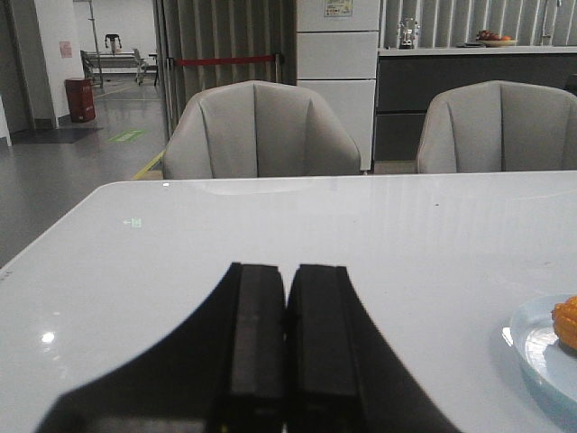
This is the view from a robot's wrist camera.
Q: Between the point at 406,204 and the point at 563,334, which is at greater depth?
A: the point at 406,204
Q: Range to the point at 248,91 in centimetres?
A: 116.3 centimeters
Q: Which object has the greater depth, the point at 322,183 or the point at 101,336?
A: the point at 322,183
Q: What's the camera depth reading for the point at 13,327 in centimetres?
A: 44.4 centimeters
